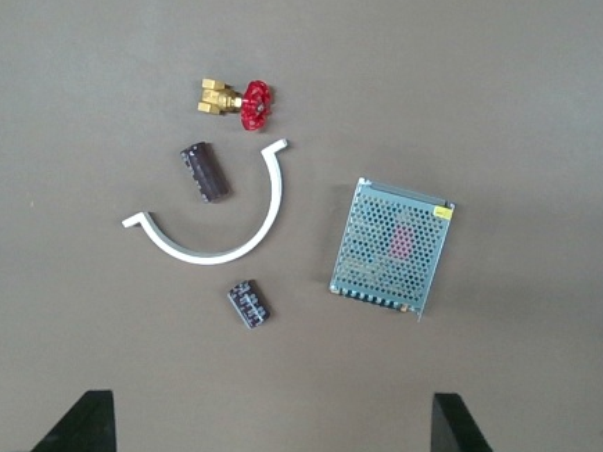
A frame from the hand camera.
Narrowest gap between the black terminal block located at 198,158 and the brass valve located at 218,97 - 3.0 centimetres
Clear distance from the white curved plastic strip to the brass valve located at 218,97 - 1.9 centimetres
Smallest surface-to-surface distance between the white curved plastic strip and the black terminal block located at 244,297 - 2.7 centimetres
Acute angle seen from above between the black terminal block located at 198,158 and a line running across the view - 64°
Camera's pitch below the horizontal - 80°
